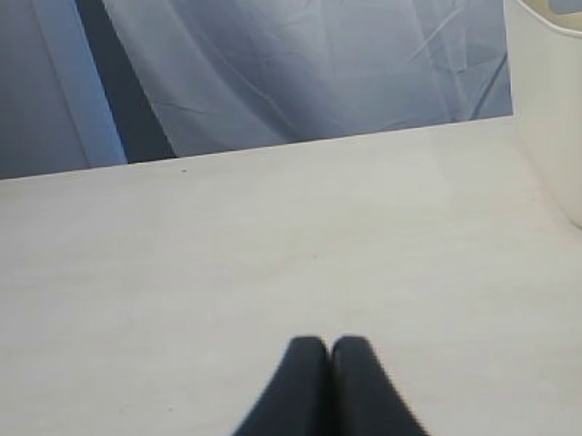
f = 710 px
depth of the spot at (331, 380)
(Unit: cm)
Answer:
9.9 cm.
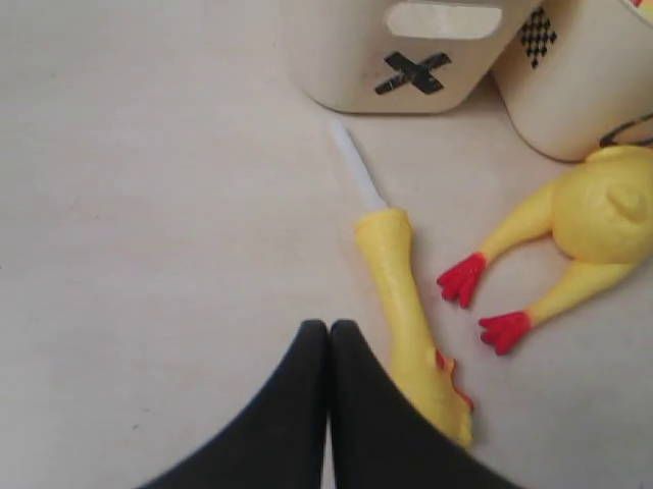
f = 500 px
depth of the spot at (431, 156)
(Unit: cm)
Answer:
40.6 cm.
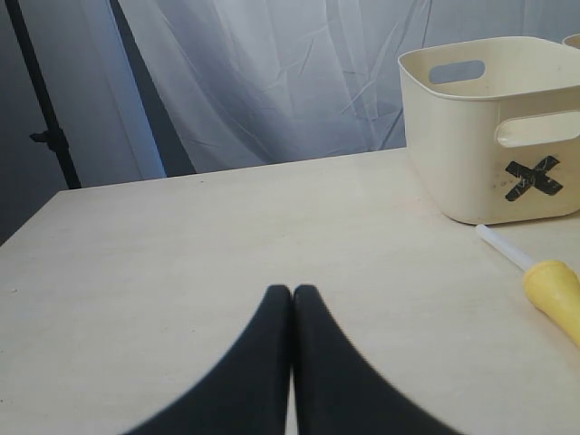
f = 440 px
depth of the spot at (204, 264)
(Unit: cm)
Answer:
48.6 cm.
